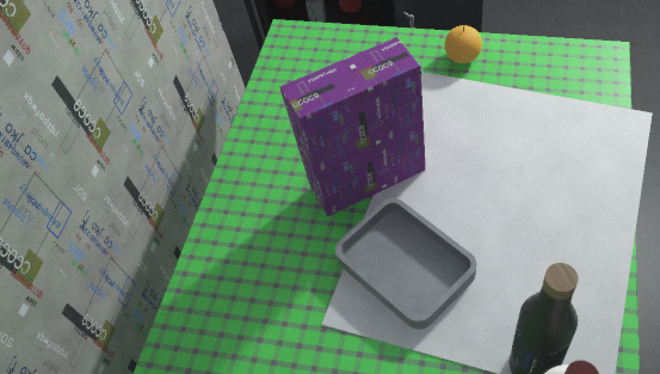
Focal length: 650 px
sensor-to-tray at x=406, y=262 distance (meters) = 0.869
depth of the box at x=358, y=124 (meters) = 0.816
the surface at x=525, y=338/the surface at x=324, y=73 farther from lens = surface at x=324, y=73
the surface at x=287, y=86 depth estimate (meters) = 0.797
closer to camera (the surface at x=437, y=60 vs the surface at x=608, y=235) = surface at x=608, y=235
